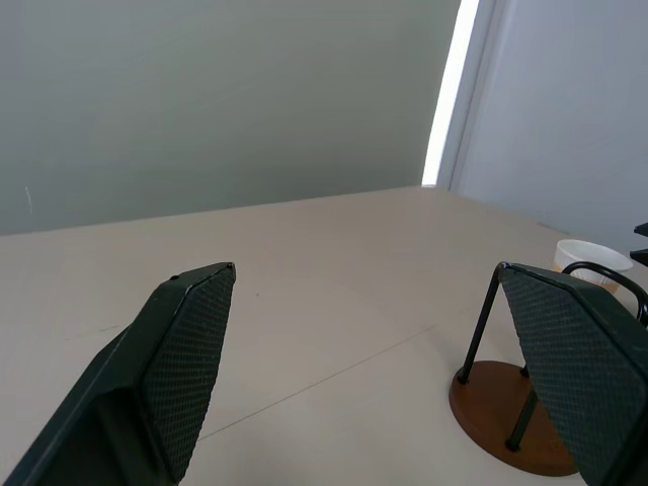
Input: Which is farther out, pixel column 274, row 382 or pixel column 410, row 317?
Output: Pixel column 410, row 317.
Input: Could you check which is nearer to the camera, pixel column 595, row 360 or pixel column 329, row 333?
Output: That's pixel column 595, row 360.
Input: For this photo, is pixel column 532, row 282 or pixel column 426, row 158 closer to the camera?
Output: Looks like pixel column 532, row 282.
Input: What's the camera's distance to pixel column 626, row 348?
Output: Looks like 6.2 centimetres.
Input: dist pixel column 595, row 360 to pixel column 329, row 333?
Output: roughly 30.8 centimetres
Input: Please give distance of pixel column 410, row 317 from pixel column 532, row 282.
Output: ~32.3 centimetres
